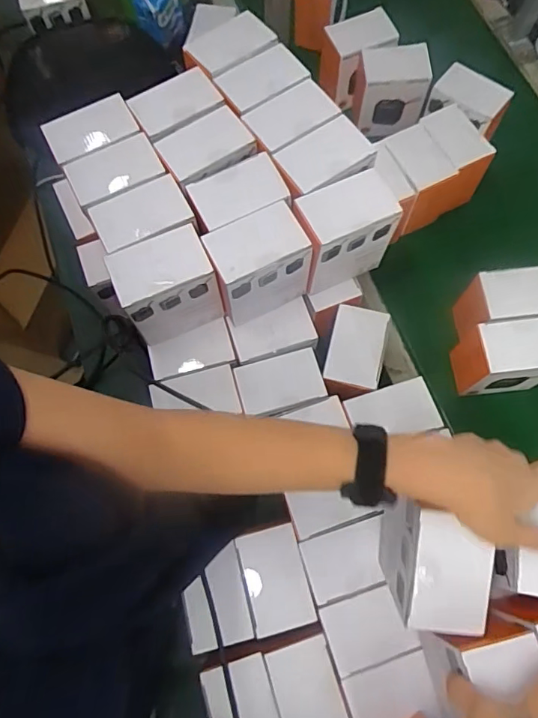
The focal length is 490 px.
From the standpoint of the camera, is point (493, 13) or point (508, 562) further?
point (493, 13)

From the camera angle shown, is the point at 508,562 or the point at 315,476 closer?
the point at 315,476

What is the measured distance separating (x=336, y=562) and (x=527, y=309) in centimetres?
37.0

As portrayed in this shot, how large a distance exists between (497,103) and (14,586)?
0.815 meters

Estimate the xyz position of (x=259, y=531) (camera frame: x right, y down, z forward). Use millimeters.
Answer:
(-10, 181, 514)

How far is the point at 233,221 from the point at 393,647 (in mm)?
454

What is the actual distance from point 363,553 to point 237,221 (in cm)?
36.8

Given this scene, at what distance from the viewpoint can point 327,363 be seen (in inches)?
22.82

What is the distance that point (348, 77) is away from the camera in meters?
0.796

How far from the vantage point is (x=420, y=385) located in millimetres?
562

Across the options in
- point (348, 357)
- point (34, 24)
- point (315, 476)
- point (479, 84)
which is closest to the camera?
point (315, 476)

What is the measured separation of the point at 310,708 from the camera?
0.467 metres

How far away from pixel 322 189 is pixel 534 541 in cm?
37.7

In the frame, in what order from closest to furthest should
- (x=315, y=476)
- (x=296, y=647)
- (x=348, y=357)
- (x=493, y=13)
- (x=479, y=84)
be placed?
(x=315, y=476)
(x=296, y=647)
(x=348, y=357)
(x=479, y=84)
(x=493, y=13)

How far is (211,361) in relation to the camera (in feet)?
1.900

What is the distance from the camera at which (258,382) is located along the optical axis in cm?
57.7

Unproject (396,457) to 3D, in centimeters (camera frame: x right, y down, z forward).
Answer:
(8.9, 6.9, 34.3)

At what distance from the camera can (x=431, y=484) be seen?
1.093 feet

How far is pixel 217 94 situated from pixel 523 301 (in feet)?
1.421

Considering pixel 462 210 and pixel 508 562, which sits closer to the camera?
pixel 508 562

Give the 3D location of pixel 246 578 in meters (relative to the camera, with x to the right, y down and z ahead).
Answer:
(-0.023, 0.227, 0.507)

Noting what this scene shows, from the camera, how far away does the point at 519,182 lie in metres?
0.858

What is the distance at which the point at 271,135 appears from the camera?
0.537 meters
